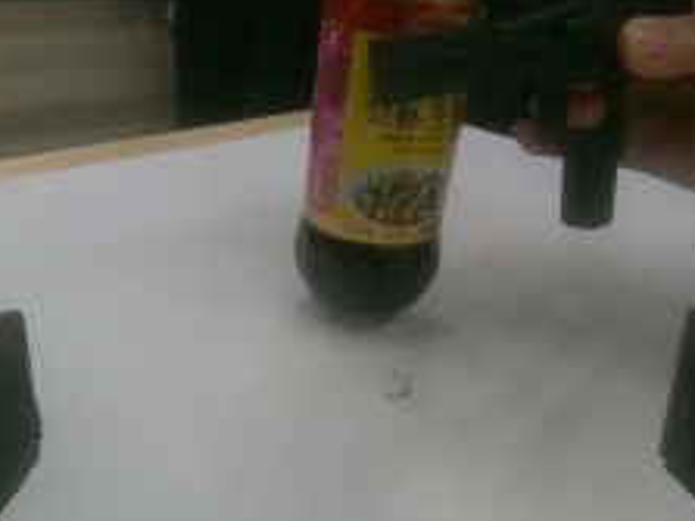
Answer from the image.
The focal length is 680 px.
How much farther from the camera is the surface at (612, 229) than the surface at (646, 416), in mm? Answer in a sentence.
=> That's about 200 millimetres.
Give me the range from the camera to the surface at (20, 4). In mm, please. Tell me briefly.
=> 1458 millimetres from the camera.
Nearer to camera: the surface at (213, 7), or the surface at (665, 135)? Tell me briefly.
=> Going with the surface at (665, 135).
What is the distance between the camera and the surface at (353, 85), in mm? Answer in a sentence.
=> I'd estimate 261 millimetres.
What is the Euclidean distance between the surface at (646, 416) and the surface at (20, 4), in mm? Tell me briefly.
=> roughly 1580 millimetres
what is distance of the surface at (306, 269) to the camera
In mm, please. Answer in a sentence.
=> I'd say 299 millimetres.
